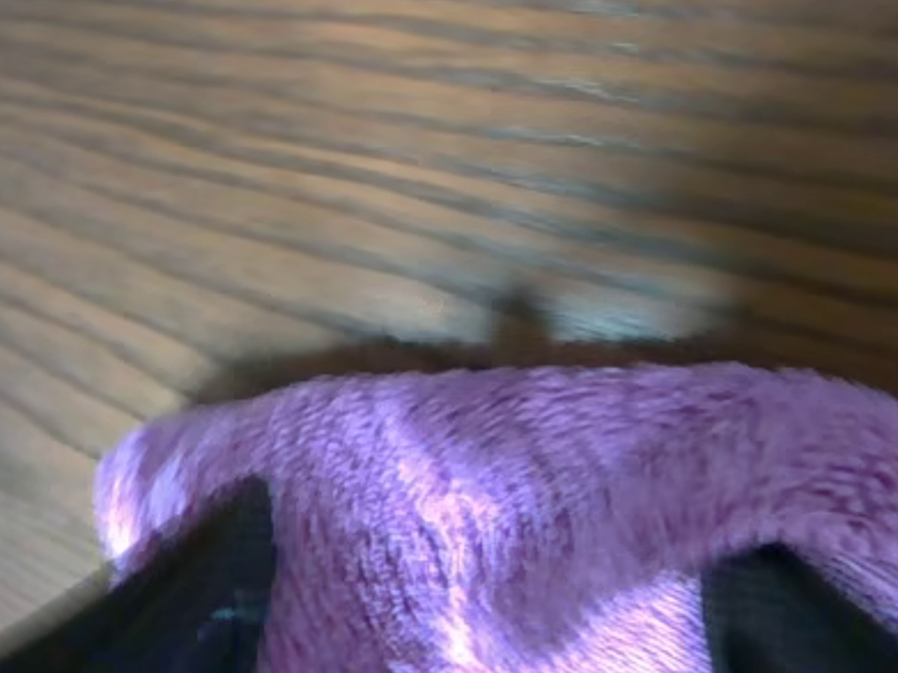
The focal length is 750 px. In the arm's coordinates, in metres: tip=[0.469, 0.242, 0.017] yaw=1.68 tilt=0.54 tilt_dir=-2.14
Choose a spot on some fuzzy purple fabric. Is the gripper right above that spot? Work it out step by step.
Fuzzy purple fabric: pixel (508, 504)
Going straight down, the gripper lands at: (530, 491)
Offset right in the image ≈ -0.003 m
Offset up in the image ≈ -0.003 m
Image right, in the arm's axes = (cos(yaw), sin(yaw)) = (cos(1.68), sin(1.68)) = (-0.109, 0.994)
Image up, in the arm's axes = (-sin(yaw), cos(yaw)) = (-0.994, -0.109)
Move = offset right × image right + offset up × image up = -0.003 × (-0.109, 0.994) + (-0.003) × (-0.994, -0.109) = (0.003, -0.003) m
Goal = tip + move = (0.469, 0.242) + (0.003, -0.003) = (0.472, 0.239) m
Length of the move = √(0.003² + (-0.003)²) = 0.004 m
Lined up (within 0.02 m)? 0.004 < 0.02, so yes
